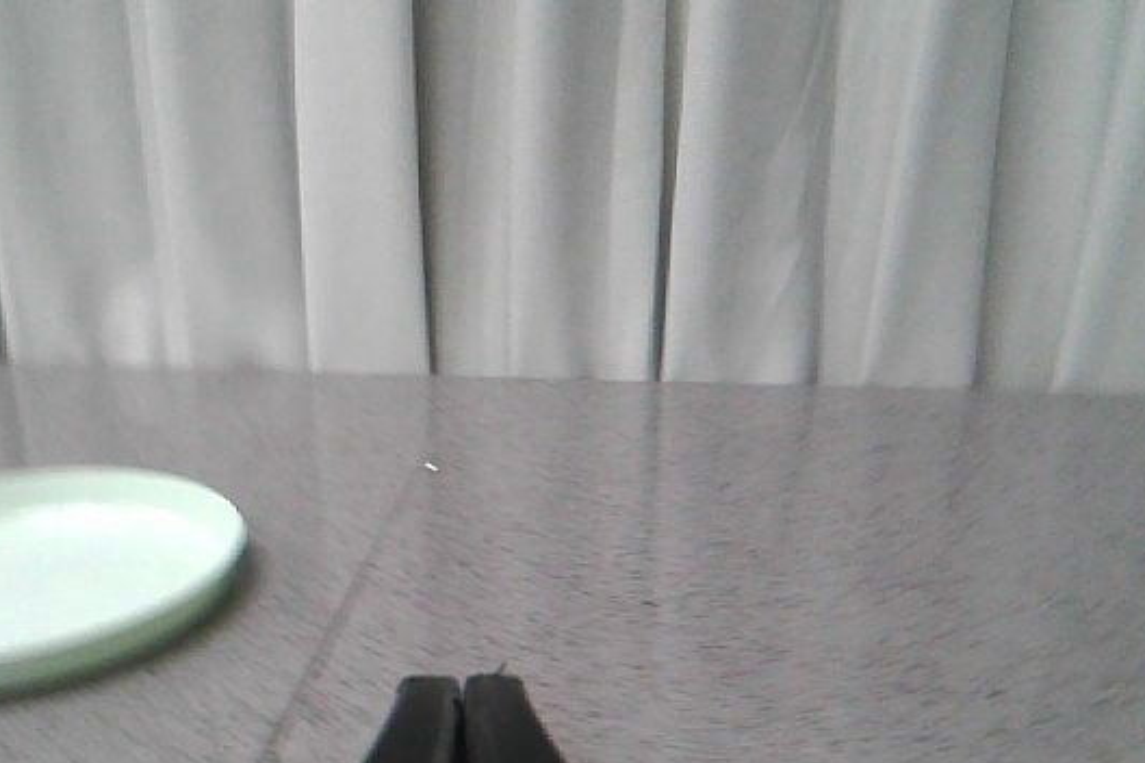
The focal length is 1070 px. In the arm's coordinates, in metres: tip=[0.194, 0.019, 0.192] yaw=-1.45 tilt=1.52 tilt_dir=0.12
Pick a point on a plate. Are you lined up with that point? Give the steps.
Plate: pixel (7, 573)
Going straight down, the gripper lands: below the picture
Gap right in the picture ≈ -0.175 m
Gap up in the picture ≈ 0.282 m
Picture right, in the arm's axes = (cos(yaw), sin(yaw)) = (cos(-1.45), sin(-1.45)) = (0.121, -0.993)
Picture up, in the arm's axes = (-sin(yaw), cos(yaw)) = (0.993, 0.121)
Move = gap right * picture right + gap up * picture up = -0.175 * (0.121, -0.993) + 0.282 * (0.993, 0.121) = (0.259, 0.208) m
New position = tip + move = (0.194, 0.019) + (0.259, 0.208) = (0.453, 0.227) m
Length of the move = sqrt(0.259^2 + 0.208^2) = 0.332 m
Lined up (within 0.02 m)? 0.332 >= 0.02, so no
